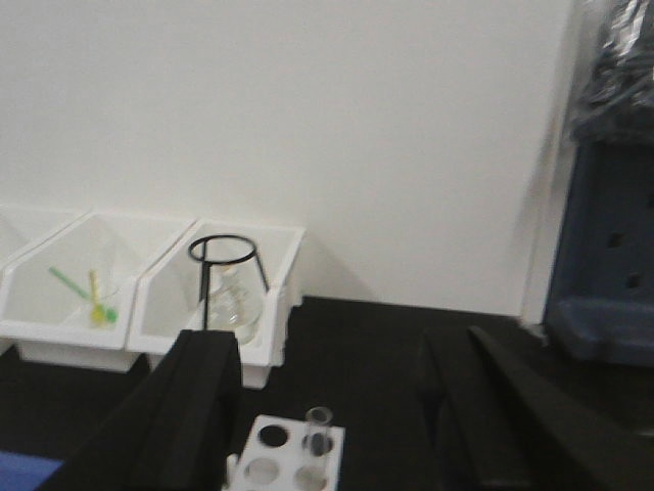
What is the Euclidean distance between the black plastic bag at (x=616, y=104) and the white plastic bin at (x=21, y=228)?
79.6cm
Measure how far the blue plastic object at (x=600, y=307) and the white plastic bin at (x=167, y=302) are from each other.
54.5cm
